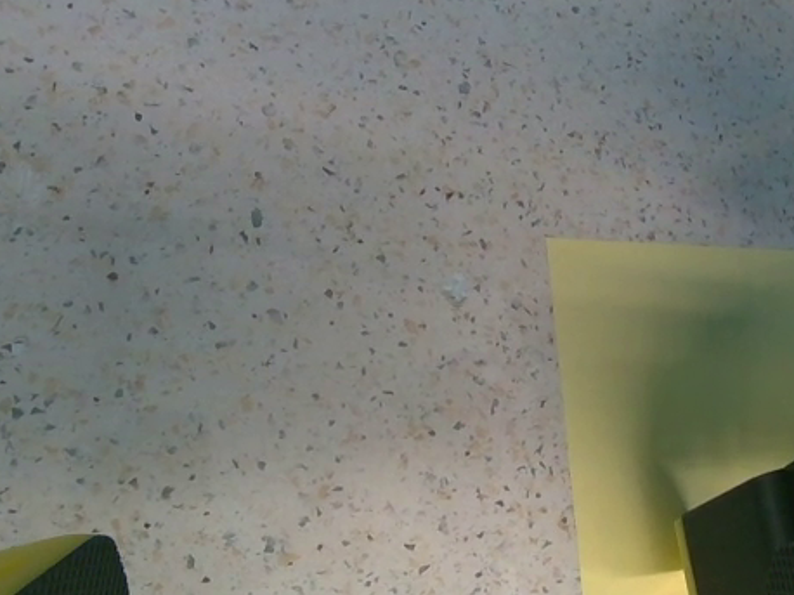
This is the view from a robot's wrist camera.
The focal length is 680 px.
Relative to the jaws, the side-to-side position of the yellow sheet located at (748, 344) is 11.5 cm right.
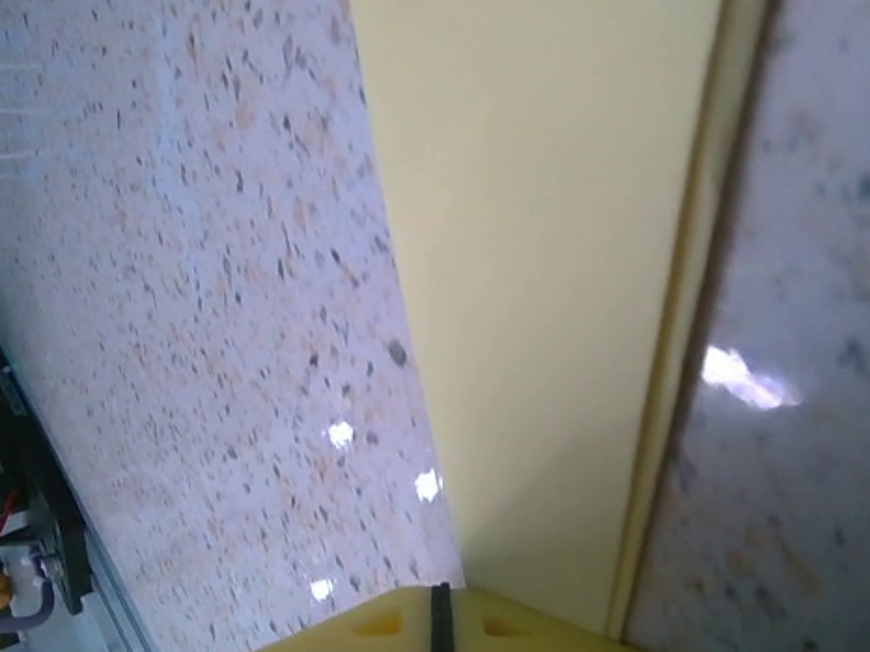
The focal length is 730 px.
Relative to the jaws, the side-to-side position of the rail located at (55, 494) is 17.5 cm left.
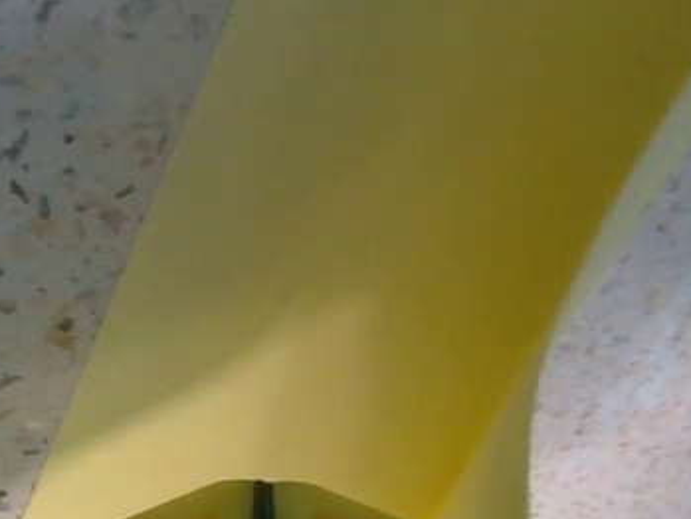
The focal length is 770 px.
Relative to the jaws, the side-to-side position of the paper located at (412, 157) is 2.1 cm right.
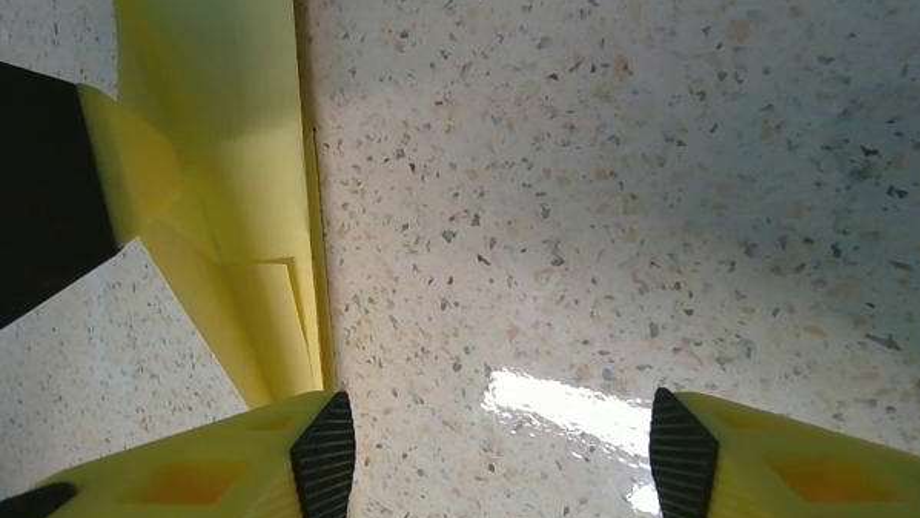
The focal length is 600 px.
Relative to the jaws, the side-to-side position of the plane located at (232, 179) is 8.8 cm left.
